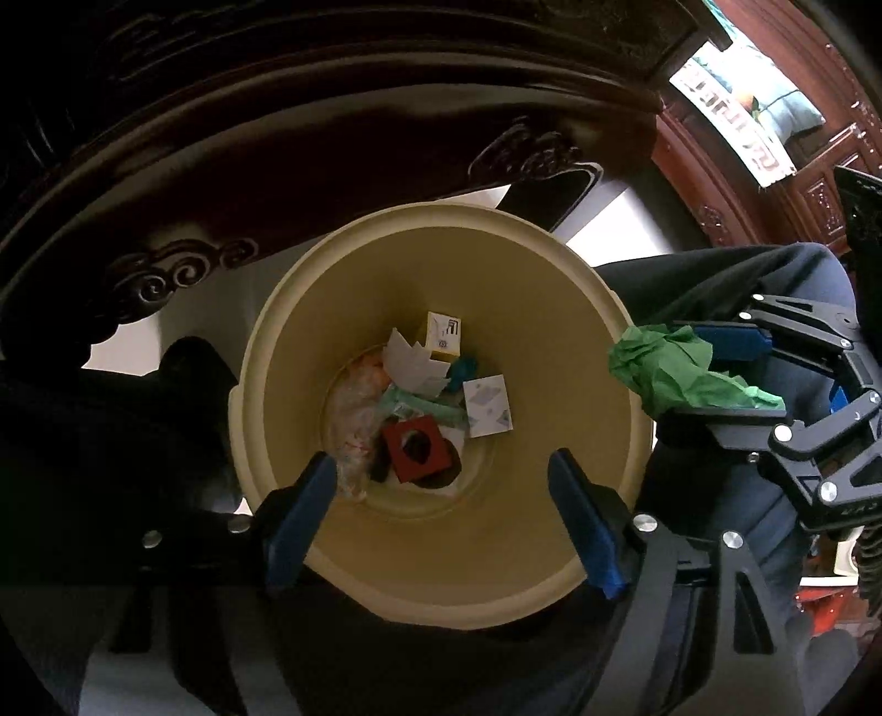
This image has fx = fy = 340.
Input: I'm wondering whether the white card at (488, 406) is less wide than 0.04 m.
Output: no
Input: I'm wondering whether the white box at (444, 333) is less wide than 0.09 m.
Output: yes
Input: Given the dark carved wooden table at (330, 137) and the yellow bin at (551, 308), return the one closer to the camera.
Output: the dark carved wooden table
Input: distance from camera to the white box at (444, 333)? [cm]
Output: 36.2 cm
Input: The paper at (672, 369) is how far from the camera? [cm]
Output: 10.5 cm
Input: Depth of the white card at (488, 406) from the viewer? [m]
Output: 0.420 m
